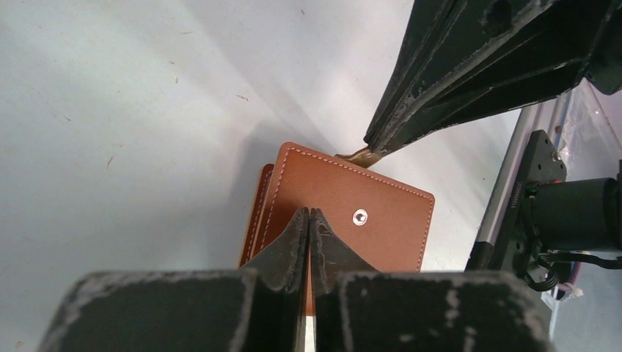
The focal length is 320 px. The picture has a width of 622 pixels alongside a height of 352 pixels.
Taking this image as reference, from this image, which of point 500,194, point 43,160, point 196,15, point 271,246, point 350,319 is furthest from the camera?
point 500,194

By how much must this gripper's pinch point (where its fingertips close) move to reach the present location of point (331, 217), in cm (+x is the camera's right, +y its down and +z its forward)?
(1.1, 0.2, 0.7)

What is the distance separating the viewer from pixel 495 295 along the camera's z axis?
32mm

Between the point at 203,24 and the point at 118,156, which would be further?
the point at 203,24

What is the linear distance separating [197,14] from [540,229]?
31.7 centimetres

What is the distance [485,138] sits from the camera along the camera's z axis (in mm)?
297

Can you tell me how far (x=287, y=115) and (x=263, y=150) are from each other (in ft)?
0.089

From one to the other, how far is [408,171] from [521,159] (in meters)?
0.170

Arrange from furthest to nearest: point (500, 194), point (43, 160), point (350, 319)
point (500, 194), point (43, 160), point (350, 319)

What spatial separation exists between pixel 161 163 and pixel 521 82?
0.155 meters

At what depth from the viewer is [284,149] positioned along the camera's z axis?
0.481 feet

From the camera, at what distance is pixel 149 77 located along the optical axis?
0.476 ft

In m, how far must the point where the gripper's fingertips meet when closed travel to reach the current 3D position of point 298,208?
0.009

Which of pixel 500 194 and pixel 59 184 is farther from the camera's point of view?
pixel 500 194

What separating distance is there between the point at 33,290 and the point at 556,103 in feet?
1.680

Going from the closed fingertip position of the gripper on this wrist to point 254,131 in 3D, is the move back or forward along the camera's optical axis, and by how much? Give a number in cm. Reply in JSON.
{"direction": "forward", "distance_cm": 2.0}

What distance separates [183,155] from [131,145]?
0.071ft

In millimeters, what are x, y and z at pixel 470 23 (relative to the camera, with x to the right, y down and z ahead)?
(44, -42, 86)

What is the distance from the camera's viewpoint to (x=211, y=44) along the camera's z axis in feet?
0.537

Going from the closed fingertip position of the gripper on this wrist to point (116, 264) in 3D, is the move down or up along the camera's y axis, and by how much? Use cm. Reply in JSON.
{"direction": "down", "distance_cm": 1.8}

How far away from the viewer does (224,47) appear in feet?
0.549

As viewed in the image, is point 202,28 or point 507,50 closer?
point 507,50

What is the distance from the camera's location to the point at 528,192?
0.296 metres

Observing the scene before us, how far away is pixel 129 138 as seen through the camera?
137mm

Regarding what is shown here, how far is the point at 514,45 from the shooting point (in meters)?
0.105

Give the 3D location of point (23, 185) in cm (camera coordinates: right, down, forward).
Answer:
(-10.8, 0.3, 11.6)

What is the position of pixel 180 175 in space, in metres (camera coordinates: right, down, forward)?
(-0.061, -0.001, 0.146)
